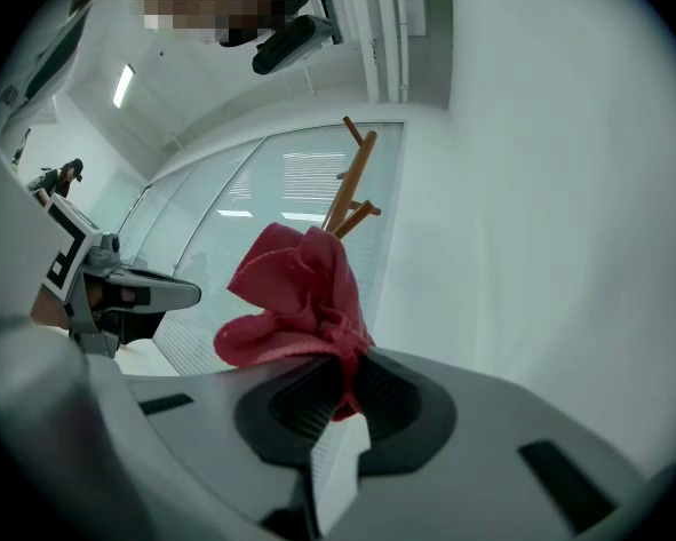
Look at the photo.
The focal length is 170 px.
Checking: how far is the surface at (246, 248) from the cloth near (294, 299)?
Answer: That's roughly 67.1 cm.
Please report the distance between the lens and the cloth near (294, 299).
Answer: The depth is 10.5 cm.
I'm trying to figure out how much farther back the surface at (246, 248) is than the pole near (347, 195). Any idea?
Answer: That's about 36.7 cm.
How far away does the surface at (480, 257) sit from the point where this was shot?
Answer: Depth: 40.3 cm.
More than 40 cm between the camera and the surface at (318, 122)?
Answer: yes
How far back from the lens is the surface at (279, 263)?
Answer: About 10.5 cm.
how far away is the surface at (334, 121) from the camera in this shot
Answer: About 88.8 cm from the camera.
